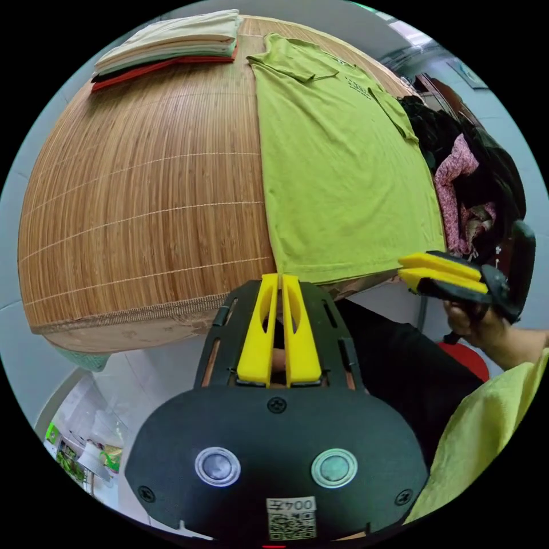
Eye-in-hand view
Input: Please compute the straight-line distance between pixel x=273, y=219 and pixel x=378, y=155.
a) 88 cm b) 32 cm c) 63 cm d) 45 cm
Output: b) 32 cm
Input: camera to pixel x=378, y=155 distance pls
a) 12 cm b) 5 cm c) 25 cm d) 2 cm
Output: c) 25 cm
Input: checking depth order, pixel x=273, y=219 or pixel x=384, y=270 nearer the camera?
a) pixel x=273, y=219 b) pixel x=384, y=270
Output: a) pixel x=273, y=219
Input: Out of pixel x=231, y=330 and pixel x=214, y=275, which one is the farther away?
a) pixel x=214, y=275 b) pixel x=231, y=330
Output: a) pixel x=214, y=275
Input: What's the range from the camera to pixel x=168, y=213?
a) 6 cm b) 9 cm c) 23 cm d) 15 cm
Output: d) 15 cm
